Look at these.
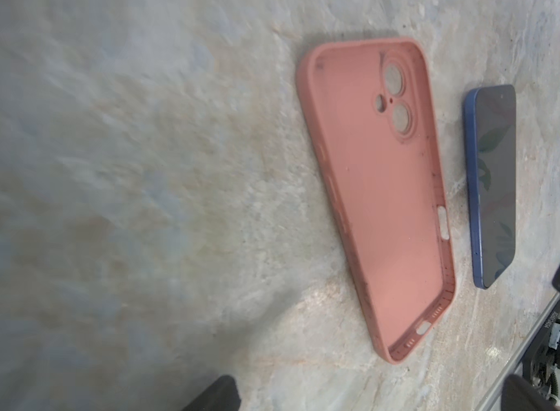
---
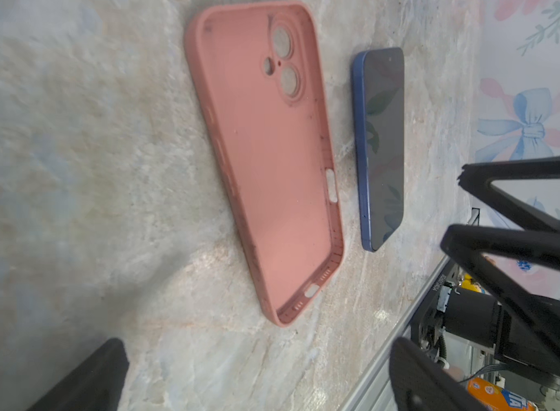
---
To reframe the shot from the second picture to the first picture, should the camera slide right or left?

left

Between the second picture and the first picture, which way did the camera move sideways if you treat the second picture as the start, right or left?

left

